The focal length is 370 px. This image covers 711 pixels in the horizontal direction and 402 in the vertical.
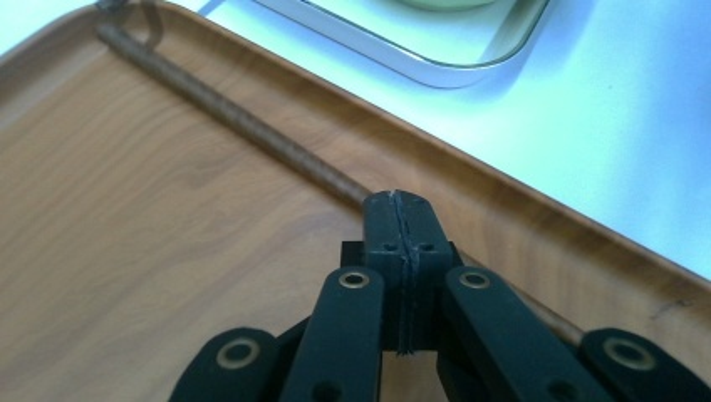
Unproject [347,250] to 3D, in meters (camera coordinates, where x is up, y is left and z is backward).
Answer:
(-0.012, 0.002, -0.086)

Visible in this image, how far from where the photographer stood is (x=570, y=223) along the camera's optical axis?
0.109 metres

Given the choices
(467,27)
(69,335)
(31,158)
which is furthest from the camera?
(467,27)

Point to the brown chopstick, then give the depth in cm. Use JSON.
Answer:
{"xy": [227, 113], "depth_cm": 12.7}

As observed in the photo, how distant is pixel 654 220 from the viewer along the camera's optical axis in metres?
0.122

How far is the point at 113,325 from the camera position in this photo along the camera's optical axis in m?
0.099

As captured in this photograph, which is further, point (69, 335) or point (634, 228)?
point (634, 228)

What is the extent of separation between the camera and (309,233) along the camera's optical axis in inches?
4.42

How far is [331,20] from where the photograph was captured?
0.136 meters

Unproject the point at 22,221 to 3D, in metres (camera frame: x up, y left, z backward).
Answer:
(-0.007, 0.101, -0.109)

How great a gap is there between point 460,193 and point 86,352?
0.117 m

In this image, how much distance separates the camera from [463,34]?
150 millimetres

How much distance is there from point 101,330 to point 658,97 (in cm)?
21.0

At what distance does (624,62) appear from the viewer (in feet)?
0.495

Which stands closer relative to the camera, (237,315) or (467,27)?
(237,315)

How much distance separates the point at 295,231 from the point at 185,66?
3.11 inches

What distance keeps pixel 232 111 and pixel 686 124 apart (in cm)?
17.1

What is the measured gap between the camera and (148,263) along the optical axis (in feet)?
0.348
